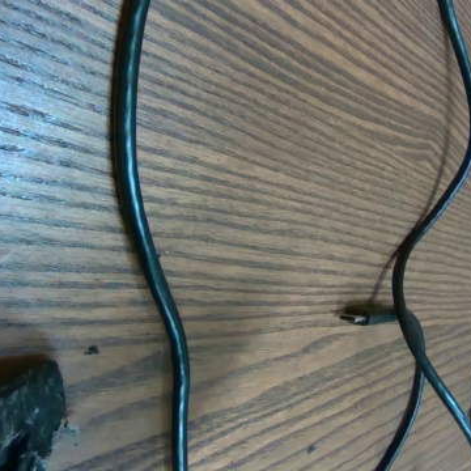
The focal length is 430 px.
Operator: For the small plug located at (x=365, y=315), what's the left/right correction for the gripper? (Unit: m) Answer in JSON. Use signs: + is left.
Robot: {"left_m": -0.040}
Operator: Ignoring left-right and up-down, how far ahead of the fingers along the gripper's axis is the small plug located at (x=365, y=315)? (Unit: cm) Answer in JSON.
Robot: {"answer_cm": 7.5}
